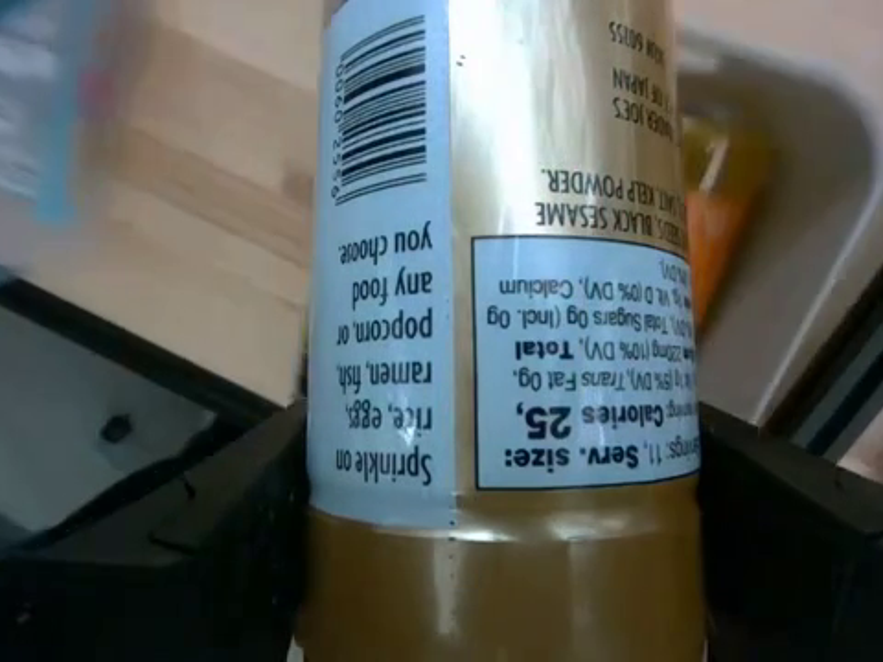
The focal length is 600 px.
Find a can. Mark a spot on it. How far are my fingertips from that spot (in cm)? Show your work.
Where the fingertips would meet: pixel (501, 434), depth ≈ 10.9 cm
Can: pixel (504, 447), depth ≈ 6.9 cm
Ahead = object depth - fingertip depth = 6.9 - 10.9 = -4.0 cm
Right of the fingertips ≈ -0.3 cm
Down from the fingertips ≈ -0.5 cm
Distance = √(ahead² + right² + down²) = √((-4.0)² + (-0.3)² + (-0.5)²) = 4.0 cm
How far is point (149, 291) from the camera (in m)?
0.283
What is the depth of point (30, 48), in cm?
21.8
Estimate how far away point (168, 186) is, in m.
0.262
